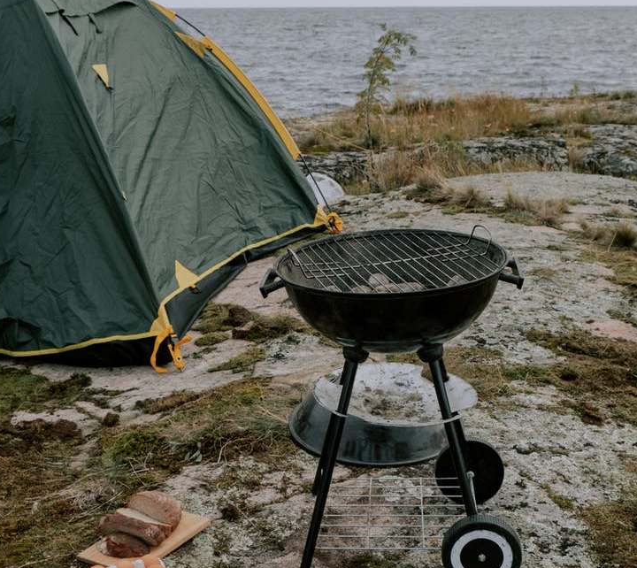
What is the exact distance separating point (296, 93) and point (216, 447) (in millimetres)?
22499

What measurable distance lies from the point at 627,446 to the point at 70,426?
2738 millimetres

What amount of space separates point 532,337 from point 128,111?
3115mm

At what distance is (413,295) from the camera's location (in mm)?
2478

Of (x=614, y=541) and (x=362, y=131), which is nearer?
(x=614, y=541)

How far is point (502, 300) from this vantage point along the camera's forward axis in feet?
17.3

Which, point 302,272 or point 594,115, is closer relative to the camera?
point 302,272

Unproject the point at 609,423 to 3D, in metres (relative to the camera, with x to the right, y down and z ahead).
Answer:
(1.39, 0.67, 3.74)

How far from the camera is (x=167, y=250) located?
524cm

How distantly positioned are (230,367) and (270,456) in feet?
3.86

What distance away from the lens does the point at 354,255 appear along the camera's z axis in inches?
133

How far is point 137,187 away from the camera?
520 cm

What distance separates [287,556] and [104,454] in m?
1.24

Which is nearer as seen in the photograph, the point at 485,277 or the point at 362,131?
the point at 485,277

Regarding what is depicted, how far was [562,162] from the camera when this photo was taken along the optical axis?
10063mm

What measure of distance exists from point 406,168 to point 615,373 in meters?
5.49

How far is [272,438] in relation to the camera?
369 centimetres

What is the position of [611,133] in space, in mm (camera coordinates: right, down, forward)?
(4308, -2215, 11341)

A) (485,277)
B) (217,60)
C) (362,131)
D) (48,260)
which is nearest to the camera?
(485,277)

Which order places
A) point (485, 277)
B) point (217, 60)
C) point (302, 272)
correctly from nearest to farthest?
point (485, 277), point (302, 272), point (217, 60)

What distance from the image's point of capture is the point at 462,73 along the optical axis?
1272 inches

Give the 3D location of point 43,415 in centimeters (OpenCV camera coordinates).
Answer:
(-149, 71, 428)

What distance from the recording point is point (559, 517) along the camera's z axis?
3.05m
